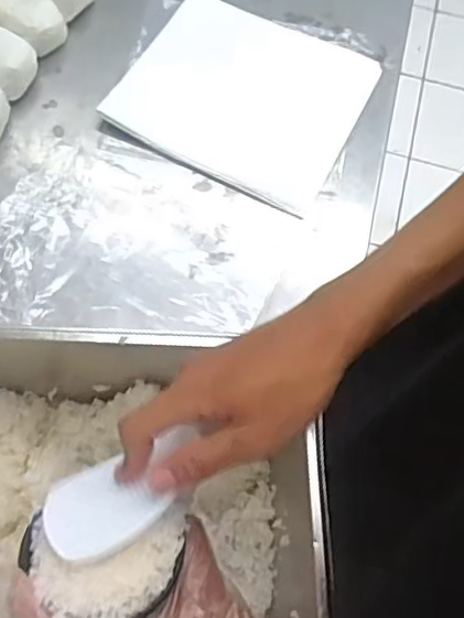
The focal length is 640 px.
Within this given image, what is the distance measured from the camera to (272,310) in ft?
2.176

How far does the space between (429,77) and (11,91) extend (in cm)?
148.3

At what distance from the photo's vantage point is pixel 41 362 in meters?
0.517

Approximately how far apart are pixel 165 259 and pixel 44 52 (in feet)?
1.037

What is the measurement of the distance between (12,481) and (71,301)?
18.9cm

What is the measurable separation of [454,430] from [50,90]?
58.9cm

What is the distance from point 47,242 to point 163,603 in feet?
1.378

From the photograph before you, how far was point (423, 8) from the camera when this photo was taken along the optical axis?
76.70 inches

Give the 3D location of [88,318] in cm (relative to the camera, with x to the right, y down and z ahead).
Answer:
(-14.6, 1.0, 64.3)

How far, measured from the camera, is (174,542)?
0.368 metres

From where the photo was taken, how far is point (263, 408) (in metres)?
0.341

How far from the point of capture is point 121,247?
2.235 feet

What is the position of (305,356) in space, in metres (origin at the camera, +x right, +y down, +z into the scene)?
(0.039, 0.024, 0.347)

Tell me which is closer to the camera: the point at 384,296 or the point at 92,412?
the point at 384,296

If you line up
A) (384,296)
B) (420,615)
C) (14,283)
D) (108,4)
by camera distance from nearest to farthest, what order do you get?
(384,296) < (420,615) < (14,283) < (108,4)

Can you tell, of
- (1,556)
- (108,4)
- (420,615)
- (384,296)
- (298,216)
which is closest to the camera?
(384,296)

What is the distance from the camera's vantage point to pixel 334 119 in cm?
76.1

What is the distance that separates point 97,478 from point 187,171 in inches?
16.40

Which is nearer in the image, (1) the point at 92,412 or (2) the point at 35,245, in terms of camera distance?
(1) the point at 92,412

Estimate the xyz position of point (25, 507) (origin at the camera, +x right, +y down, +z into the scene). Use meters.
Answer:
(-0.171, 0.163, 0.535)

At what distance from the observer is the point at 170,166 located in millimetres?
723

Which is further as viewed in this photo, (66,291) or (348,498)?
(66,291)

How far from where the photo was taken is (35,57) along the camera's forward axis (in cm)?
72.8
